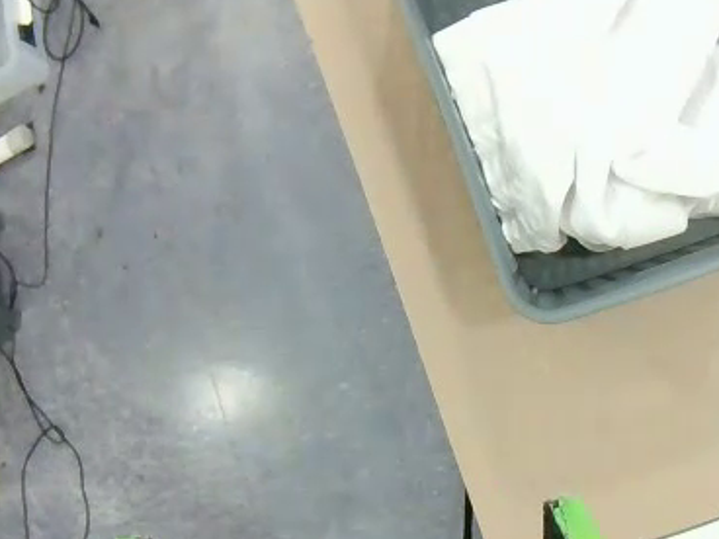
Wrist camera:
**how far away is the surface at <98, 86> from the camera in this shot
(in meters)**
1.534m

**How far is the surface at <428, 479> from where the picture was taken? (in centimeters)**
135.2cm

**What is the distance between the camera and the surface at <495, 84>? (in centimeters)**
37.4cm

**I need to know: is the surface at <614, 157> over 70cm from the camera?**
no

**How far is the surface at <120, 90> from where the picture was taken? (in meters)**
1.519m

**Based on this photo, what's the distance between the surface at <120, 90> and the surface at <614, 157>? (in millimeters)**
1401mm

